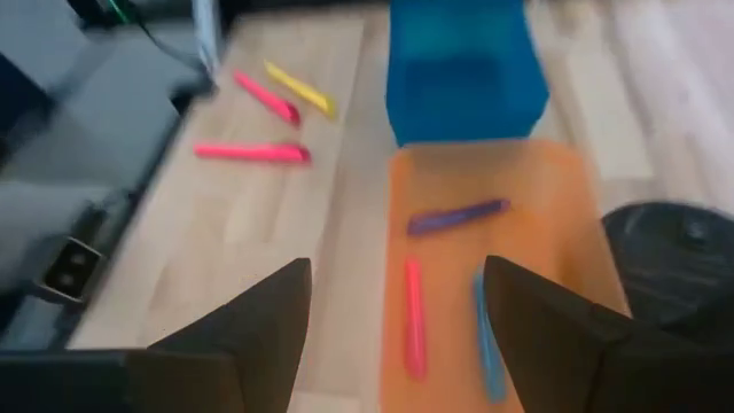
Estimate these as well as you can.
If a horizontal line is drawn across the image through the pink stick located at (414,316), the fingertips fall above it.
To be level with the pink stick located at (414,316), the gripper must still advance 12.8 cm.
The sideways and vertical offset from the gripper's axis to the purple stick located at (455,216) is 6.3 cm to the right and 5.5 cm down.
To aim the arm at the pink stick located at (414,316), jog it 2.5 cm to the right and 11.0 cm down.
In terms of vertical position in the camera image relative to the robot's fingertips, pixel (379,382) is further down.
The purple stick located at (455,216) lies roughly 20.4 cm from the fingertips.
